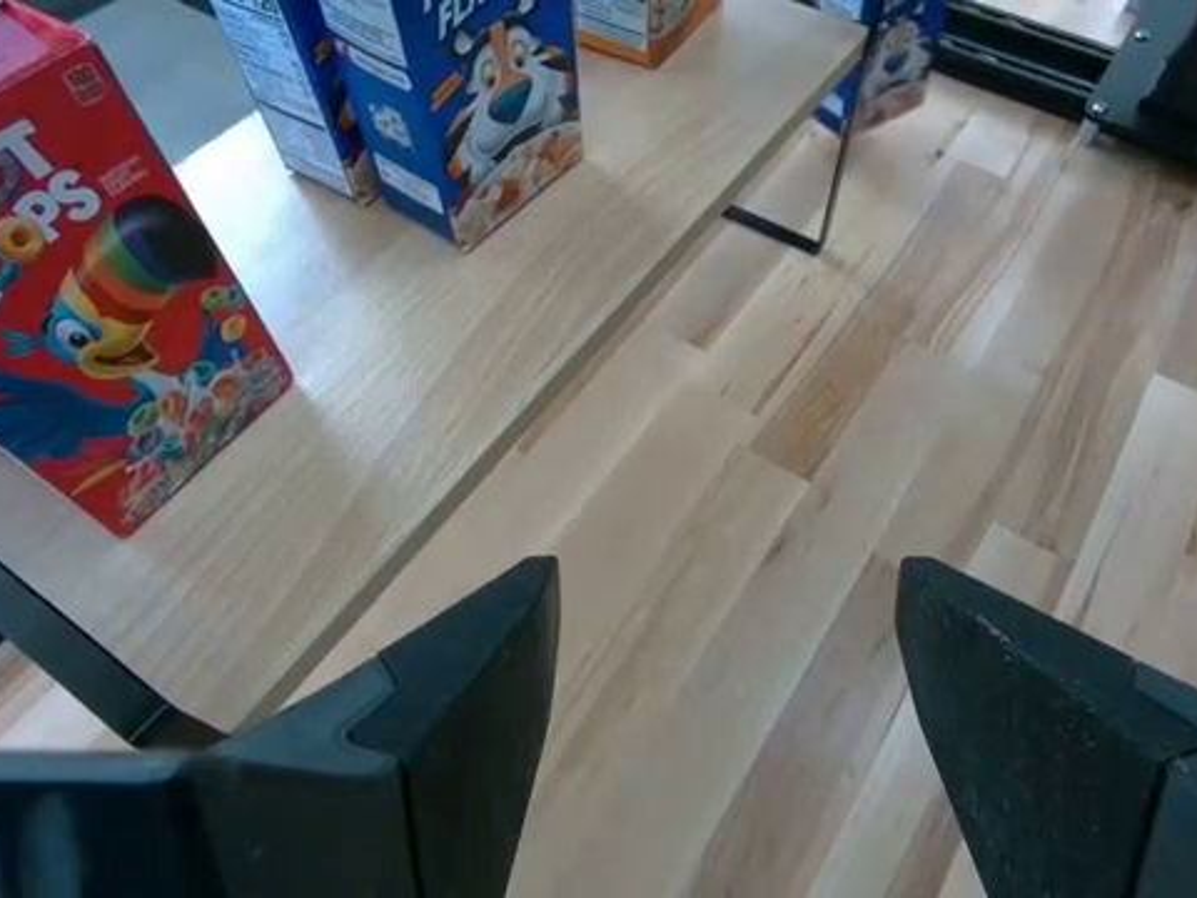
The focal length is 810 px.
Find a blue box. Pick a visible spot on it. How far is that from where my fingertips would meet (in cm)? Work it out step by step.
Where the fingertips would meet: pixel (741, 597), depth ≈ 11.0 cm
Blue box: pixel (457, 63), depth ≈ 25.1 cm
Forward = object depth − fingertip depth = 25.1 − 11.0 = 14.1 cm
Right of the fingertips ≈ -7.5 cm
Down from the fingertips ≈ -14.2 cm
Distance = √(forward² + right² + down²) = √(14.1² + (-7.5)² + (-14.2)²) = 21.4 cm
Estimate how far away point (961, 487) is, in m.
0.425
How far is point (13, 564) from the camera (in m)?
0.234
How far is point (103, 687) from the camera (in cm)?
19.5
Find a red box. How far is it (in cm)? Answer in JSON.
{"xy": [66, 333], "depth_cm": 19.5}
